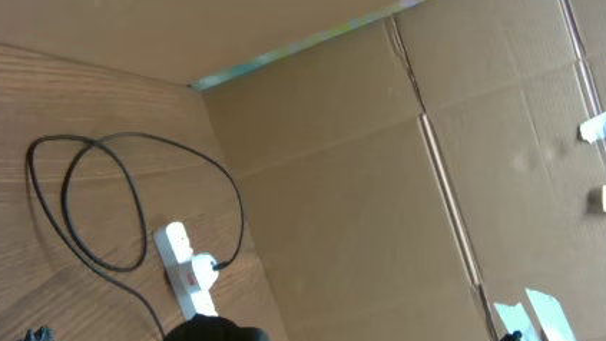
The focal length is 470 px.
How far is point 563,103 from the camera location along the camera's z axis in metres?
0.94

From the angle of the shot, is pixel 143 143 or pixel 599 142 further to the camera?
pixel 599 142

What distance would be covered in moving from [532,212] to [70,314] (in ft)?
2.87

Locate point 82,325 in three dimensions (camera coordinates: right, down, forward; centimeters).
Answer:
(-23.4, 16.4, 47.1)

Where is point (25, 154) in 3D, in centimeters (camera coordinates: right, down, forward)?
(-29.5, -1.8, 47.8)

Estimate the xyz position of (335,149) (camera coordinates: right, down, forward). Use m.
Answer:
(0.070, -0.044, 1.028)

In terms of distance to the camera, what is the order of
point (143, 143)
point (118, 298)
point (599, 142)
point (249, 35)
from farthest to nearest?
point (599, 142)
point (249, 35)
point (143, 143)
point (118, 298)

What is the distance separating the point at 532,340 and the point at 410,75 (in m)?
0.62

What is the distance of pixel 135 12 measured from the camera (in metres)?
0.56

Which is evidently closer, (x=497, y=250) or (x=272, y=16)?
(x=272, y=16)

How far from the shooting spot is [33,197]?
46.8 cm

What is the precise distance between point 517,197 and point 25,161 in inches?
34.89

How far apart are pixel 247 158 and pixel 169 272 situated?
447 millimetres

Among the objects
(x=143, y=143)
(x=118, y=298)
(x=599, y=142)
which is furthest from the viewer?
(x=599, y=142)

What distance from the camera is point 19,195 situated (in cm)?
45.0

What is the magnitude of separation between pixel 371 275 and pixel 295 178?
27.5 cm

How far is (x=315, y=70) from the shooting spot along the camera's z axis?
102.4 centimetres

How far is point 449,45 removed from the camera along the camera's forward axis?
3.187 ft

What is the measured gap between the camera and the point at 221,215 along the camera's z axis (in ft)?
3.04

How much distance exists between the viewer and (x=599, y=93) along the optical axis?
0.93 metres

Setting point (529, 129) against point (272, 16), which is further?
point (529, 129)

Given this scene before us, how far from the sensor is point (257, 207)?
106.8cm

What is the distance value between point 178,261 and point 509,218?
0.69 meters
